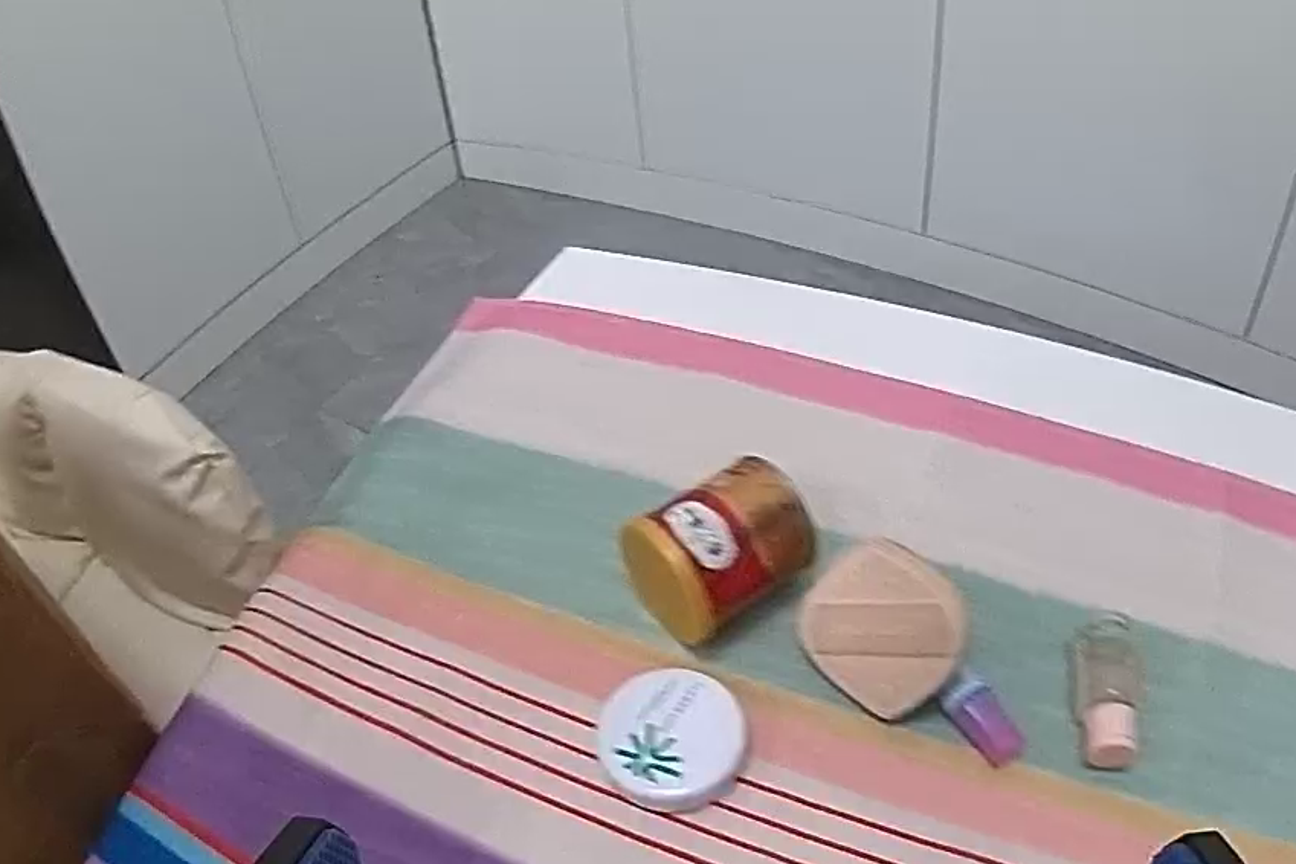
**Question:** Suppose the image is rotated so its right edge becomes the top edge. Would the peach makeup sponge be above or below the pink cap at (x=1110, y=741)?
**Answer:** below

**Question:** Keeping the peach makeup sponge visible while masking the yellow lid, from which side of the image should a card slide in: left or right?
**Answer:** left

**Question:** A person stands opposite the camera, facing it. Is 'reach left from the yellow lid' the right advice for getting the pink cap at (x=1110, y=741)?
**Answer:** yes

